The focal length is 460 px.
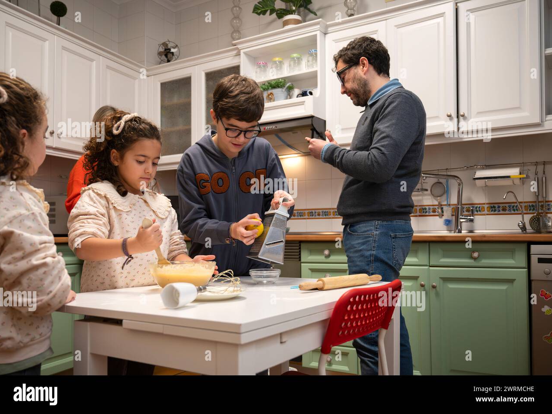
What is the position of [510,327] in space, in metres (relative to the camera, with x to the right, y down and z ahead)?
(1.14, 0.59, 2.24)

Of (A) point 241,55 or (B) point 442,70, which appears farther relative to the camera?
(A) point 241,55

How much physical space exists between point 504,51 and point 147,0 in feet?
9.59

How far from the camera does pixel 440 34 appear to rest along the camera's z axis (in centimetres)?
272

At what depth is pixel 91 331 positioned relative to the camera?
97cm

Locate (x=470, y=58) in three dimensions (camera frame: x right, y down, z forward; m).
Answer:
(1.11, -0.85, 2.65)

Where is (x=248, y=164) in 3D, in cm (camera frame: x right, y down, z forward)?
(-10, -16, 167)

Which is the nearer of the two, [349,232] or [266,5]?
[349,232]

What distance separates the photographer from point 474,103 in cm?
263

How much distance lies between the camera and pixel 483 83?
2.61m

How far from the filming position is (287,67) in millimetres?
3354

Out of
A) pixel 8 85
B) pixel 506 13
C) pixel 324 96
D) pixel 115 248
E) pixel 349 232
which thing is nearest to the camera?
pixel 8 85

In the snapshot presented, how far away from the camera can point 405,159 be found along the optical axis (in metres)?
1.68

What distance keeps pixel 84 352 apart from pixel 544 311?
2.05m

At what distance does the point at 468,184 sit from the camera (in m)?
2.89

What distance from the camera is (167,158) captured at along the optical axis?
3.78 metres

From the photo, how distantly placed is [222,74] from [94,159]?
2.35 meters

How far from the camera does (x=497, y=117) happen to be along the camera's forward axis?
8.43 feet

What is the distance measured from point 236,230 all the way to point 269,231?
0.10m

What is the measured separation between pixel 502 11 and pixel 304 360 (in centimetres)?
229

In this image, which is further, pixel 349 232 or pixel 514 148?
pixel 514 148

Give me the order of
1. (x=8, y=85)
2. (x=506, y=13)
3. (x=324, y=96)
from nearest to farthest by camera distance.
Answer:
(x=8, y=85) < (x=506, y=13) < (x=324, y=96)

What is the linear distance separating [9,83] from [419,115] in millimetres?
1294
